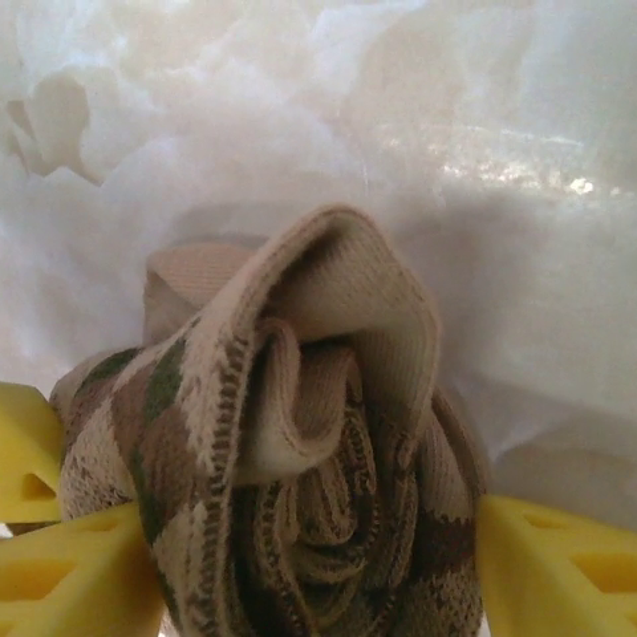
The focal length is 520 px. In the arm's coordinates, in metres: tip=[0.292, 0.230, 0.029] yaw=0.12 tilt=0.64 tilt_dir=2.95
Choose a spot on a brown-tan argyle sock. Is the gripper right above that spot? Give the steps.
Brown-tan argyle sock: pixel (296, 465)
Where the gripper would land: (324, 521)
Error right in the image ≈ 0.008 m (measured parallel to the ground, though from here the point appears left of the landing spot)
Error up in the image ≈ 0.022 m
Image right, in the arm's axes = (cos(yaw), sin(yaw)) = (cos(0.12), sin(0.12)) = (0.993, 0.120)
Image up, in the arm's axes = (-sin(yaw), cos(yaw)) = (-0.120, 0.993)
Move = error right · image right + error up · image up = 0.008 · (0.993, 0.120) + 0.022 · (-0.120, 0.993) = (0.005, 0.023) m
New position = tip + move = (0.292, 0.230) + (0.005, 0.023) = (0.297, 0.253) m
Distance to move = √(0.005² + 0.023²) = 0.024 m
Lined up (within 0.02 m)? 0.024 ≥ 0.02, so no
